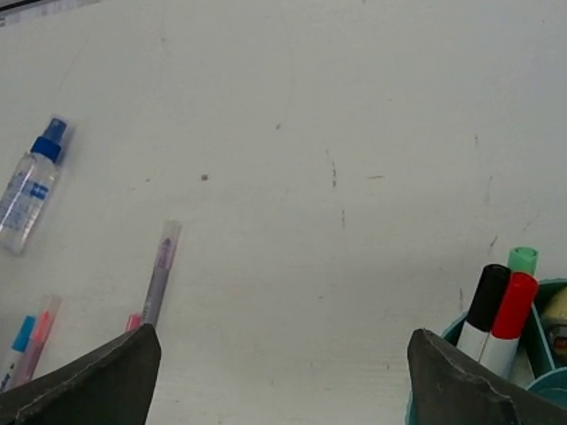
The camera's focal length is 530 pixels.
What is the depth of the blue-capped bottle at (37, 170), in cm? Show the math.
True span: about 12.5 cm
Endpoints: (1, 245), (62, 121)
Span in pixels = sqrt((62 - 1)^2 + (245 - 121)^2) = 138 px
Depth = focal length * true span / span in pixels = 530 * 12.5 / 138 = 48.0 cm
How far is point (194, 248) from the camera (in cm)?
42.5
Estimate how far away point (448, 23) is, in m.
0.411
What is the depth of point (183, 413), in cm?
38.9
